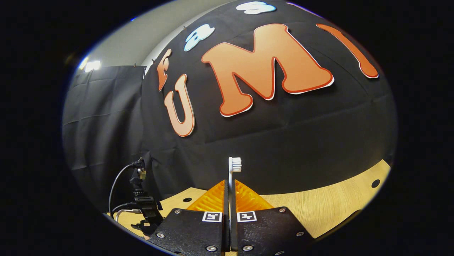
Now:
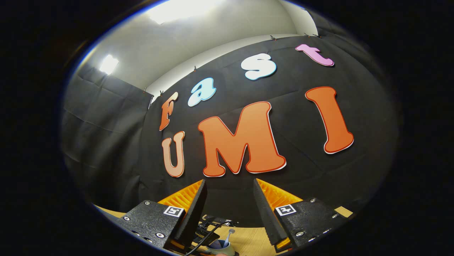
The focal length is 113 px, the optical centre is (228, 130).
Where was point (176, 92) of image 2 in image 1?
[168, 49]
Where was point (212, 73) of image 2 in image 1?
[206, 21]
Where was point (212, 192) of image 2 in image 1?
[240, 142]
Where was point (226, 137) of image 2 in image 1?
[243, 56]
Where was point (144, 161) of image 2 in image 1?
[150, 131]
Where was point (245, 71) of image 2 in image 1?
[243, 10]
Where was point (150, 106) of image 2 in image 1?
[145, 75]
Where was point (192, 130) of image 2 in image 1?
[194, 68]
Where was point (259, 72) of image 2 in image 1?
[259, 10]
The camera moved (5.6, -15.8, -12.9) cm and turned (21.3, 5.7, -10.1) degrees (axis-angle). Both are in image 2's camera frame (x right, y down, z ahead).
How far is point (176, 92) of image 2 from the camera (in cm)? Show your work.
Match in image 1: (168, 49)
Lens distortion: too large to triangulate
Depth by eye ≈ 89.9 cm
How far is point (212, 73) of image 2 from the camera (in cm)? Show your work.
Match in image 1: (206, 21)
Lens distortion: too large to triangulate
Depth by eye ≈ 76.8 cm
